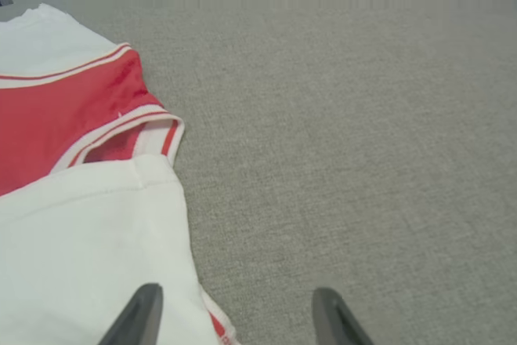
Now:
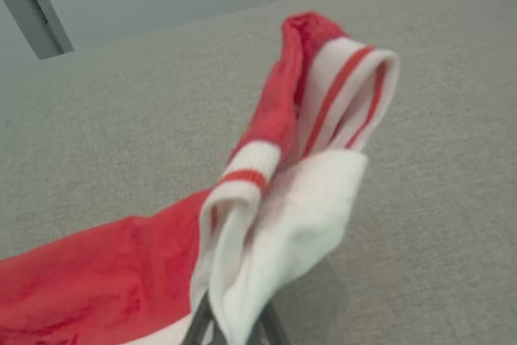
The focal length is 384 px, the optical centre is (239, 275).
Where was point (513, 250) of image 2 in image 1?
[455, 164]
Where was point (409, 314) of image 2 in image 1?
[370, 213]
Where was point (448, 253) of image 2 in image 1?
[401, 166]
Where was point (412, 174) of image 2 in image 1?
[366, 104]
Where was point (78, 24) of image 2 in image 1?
out of view
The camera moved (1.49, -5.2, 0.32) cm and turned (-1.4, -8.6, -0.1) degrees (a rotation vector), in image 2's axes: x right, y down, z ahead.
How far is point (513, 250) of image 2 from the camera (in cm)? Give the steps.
Match in image 1: (455, 164)
Lens distortion: small
Corrected for the turn = (455, 164) rotated by (1.4, 8.6, 0.1) degrees = (541, 142)
Shift in y = 142 − 250 = -108 px
Pixels from centre = 142 − 275 = -133 px
Depth = (focal length × move down − pixels from centre × move ahead) / shift = (384 × (-5.2) − (-133) × 0.32) / (-108) = (-1996.8 − (-42.56)) / (-108) = -1954.24 / (-108) = 18.1 cm
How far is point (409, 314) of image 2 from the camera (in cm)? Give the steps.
Match in image 1: (370, 213)
Lens distortion: small
Corrected for the turn = (370, 213) rotated by (1.4, 8.6, 0.1) degrees = (439, 199)
Shift in y = 199 − 314 = -115 px
Pixels from centre = 199 − 275 = -76 px
Depth = (focal length × move down − pixels from centre × move ahead) / shift = (384 × (-5.2) − (-76) × 0.32) / (-115) = (-1996.8 − (-24.32)) / (-115) = -1972.48 / (-115) = 17.2 cm
